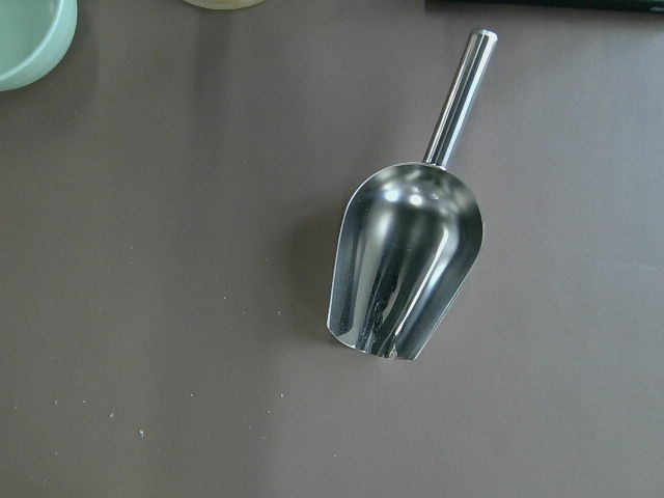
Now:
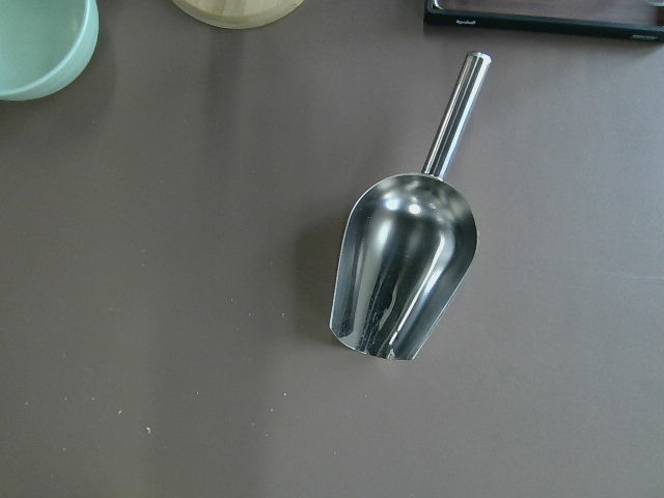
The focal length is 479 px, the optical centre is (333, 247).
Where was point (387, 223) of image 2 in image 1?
[387, 215]
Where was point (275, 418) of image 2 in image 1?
[272, 420]
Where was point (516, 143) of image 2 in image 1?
[524, 127]
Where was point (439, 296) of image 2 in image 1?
[443, 291]
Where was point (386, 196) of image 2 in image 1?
[386, 187]
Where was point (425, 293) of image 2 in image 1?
[429, 288]
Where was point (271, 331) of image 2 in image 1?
[266, 330]
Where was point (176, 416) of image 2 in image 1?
[170, 419]
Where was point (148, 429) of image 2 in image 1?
[142, 432]
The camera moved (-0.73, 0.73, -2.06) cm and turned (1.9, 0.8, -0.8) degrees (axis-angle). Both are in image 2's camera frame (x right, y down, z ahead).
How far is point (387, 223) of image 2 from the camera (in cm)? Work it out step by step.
Match in image 1: (387, 215)
Lens distortion: small
With the camera's turn undone = (387, 215) rotated by (-1.9, -0.8, 0.8) degrees = (380, 232)
Parallax in y = 232 - 223 = 9 px, too small to triangulate
Depth by eye ≈ 36.4 cm
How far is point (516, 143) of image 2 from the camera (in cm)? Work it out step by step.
Match in image 1: (524, 127)
Lens distortion: small
With the camera's turn undone = (524, 127) rotated by (-1.9, -0.8, 0.8) degrees = (516, 147)
Parallax in y = 147 - 143 = 4 px, too small to triangulate
Depth by eye ≈ 39.2 cm
